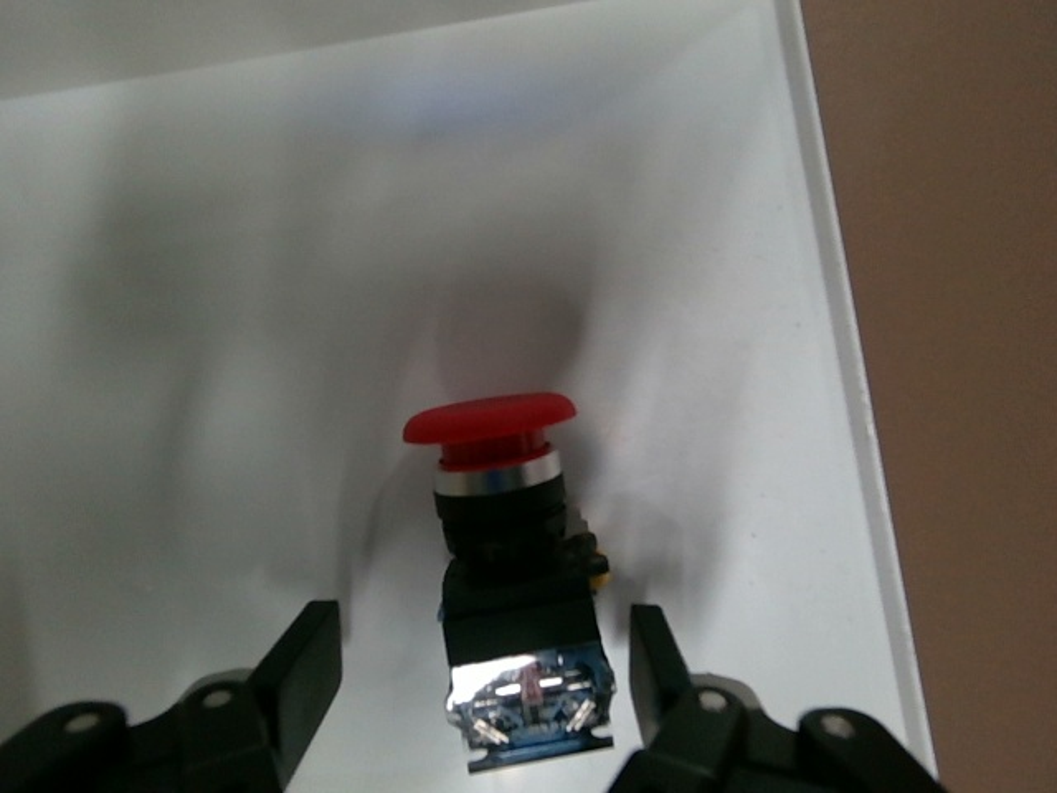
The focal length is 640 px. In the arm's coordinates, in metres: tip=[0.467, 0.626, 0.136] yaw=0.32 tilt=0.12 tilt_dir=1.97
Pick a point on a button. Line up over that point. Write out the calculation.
Button: pixel (504, 564)
Spot straight below the gripper: (490, 631)
Gap right in the picture ≈ 0.005 m
Gap up in the picture ≈ 0.025 m
Picture right, in the arm's axes = (cos(yaw), sin(yaw)) = (cos(0.32), sin(0.32)) = (0.949, 0.315)
Picture up, in the arm's axes = (-sin(yaw), cos(yaw)) = (-0.315, 0.949)
Move = gap right × picture right + gap up × picture up = 0.005 × (0.949, 0.315) + 0.025 × (-0.315, 0.949) = (-0.003, 0.025) m
New position = tip + move = (0.467, 0.626) + (-0.003, 0.025) = (0.464, 0.651) m
Distance to move = √((-0.003)² + 0.025²) = 0.025 m
Lined up before moving (within 0.02 m)? 0.025 ≥ 0.02, so no
